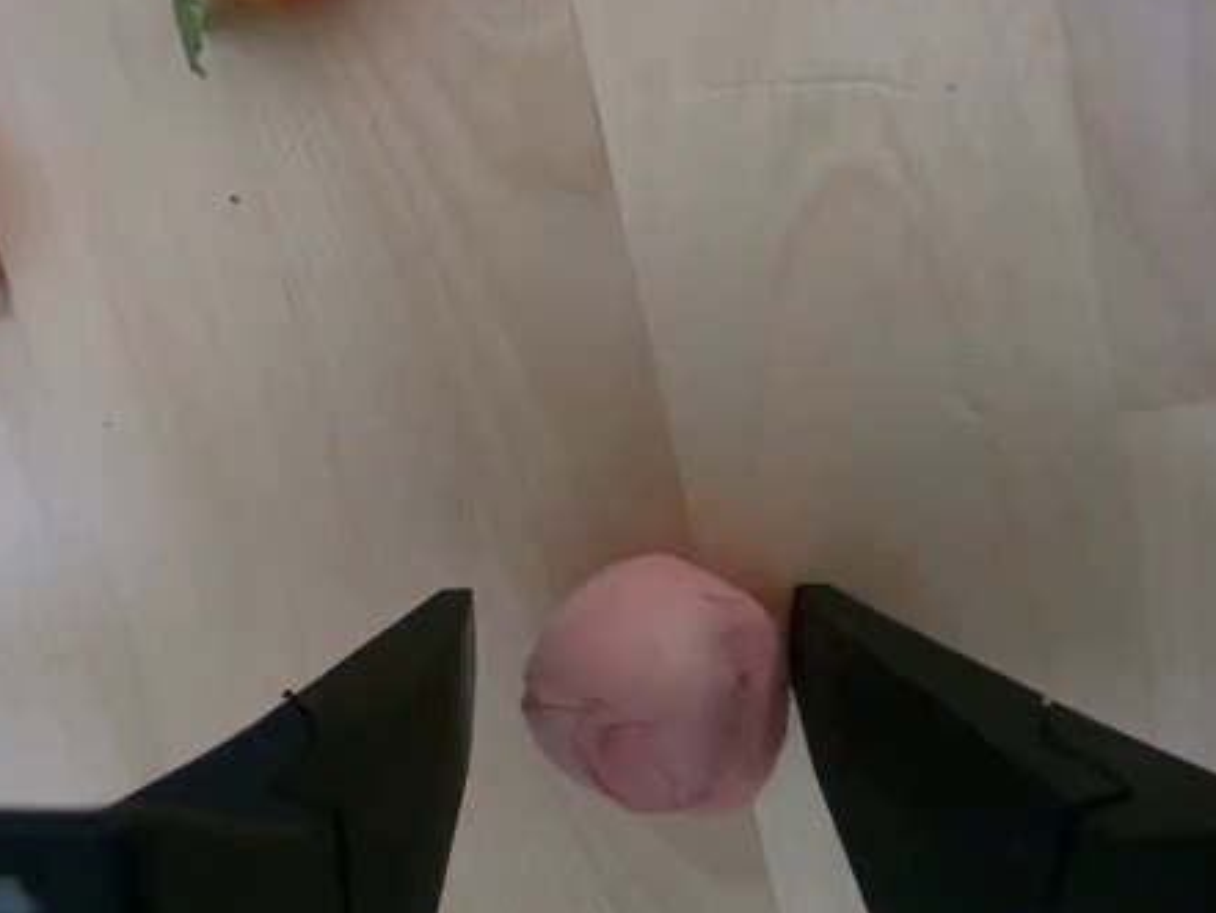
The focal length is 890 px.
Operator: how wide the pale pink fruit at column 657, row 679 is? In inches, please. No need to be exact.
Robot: 1 inch
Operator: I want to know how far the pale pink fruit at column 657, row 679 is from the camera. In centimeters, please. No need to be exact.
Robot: 10 centimeters
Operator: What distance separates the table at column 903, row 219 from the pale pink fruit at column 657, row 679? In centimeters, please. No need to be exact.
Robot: 5 centimeters
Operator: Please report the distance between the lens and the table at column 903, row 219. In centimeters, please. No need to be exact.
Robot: 9 centimeters
